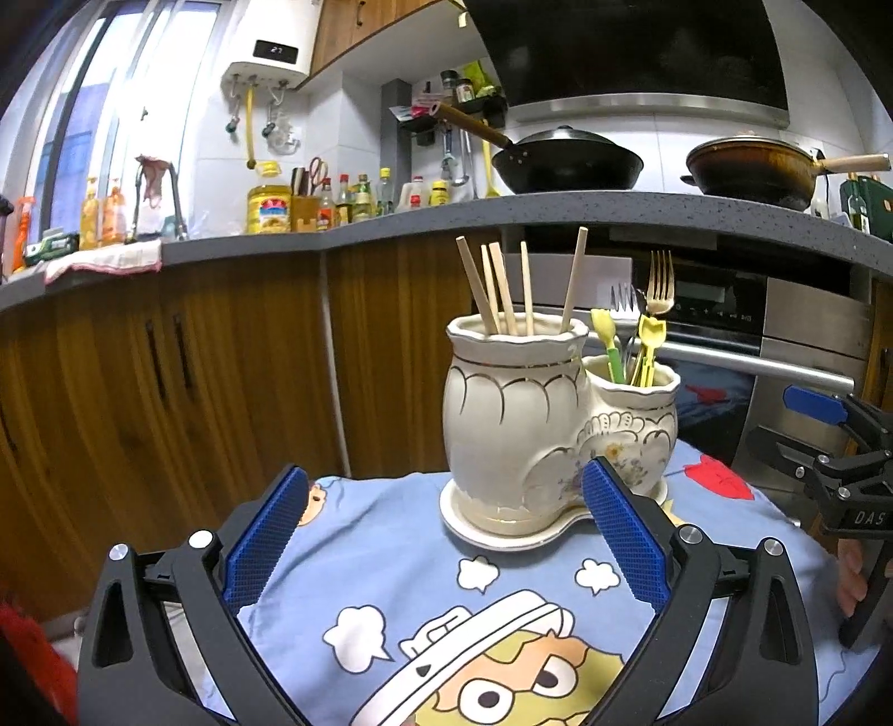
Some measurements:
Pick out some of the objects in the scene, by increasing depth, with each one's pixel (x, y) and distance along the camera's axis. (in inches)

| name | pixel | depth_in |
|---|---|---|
| white ceramic utensil holder | [523, 416] | 6.8 |
| yellow plastic fork | [652, 330] | 9.3 |
| metal fork | [659, 293] | 10.0 |
| metal fork | [622, 297] | 10.0 |
| black wok | [563, 158] | 22.0 |
| yellow cooking oil bottle | [268, 211] | 37.0 |
| red scissors | [318, 168] | 40.3 |

